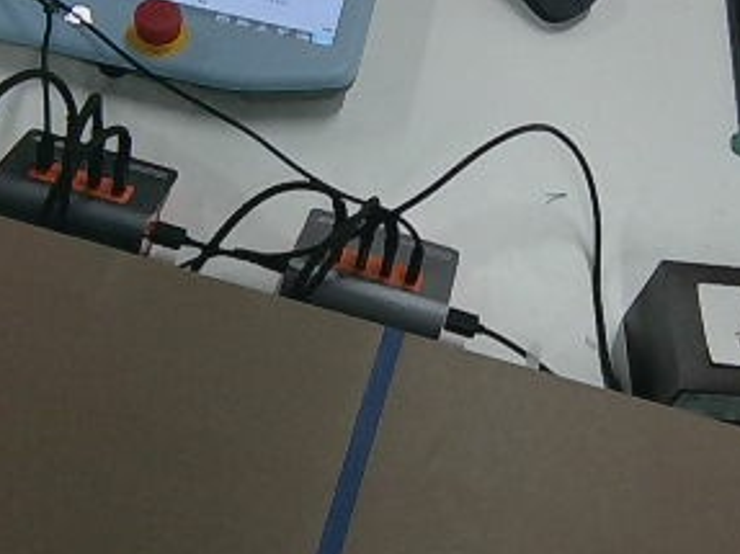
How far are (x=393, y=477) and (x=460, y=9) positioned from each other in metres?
0.400

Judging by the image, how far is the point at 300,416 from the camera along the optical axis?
545 millimetres

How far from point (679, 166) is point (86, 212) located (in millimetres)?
383

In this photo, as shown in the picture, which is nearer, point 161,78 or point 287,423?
point 287,423

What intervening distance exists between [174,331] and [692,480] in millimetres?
250

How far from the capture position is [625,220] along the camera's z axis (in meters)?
0.755

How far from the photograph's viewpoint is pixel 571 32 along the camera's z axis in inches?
32.53

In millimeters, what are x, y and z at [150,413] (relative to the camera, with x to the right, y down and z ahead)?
(-97, 60, 536)

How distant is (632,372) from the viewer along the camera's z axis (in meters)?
0.692

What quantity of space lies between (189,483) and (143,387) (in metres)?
0.049

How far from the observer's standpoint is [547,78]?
31.57 inches

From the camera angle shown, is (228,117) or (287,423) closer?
(287,423)

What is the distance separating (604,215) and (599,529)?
267 mm

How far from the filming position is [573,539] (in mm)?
535

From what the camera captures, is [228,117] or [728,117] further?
[728,117]

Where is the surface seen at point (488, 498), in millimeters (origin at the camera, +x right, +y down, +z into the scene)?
(53, 99, 539)

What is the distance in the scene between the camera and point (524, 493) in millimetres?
542

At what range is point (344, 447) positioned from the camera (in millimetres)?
541

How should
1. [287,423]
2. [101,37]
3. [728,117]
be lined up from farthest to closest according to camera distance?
[728,117] → [101,37] → [287,423]

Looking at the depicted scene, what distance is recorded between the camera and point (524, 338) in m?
0.702

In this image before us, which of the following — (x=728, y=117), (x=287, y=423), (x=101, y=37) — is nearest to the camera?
(x=287, y=423)

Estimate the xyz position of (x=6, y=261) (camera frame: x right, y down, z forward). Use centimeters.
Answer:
(-16.9, -0.8, 56.3)

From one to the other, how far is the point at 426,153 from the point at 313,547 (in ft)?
1.030
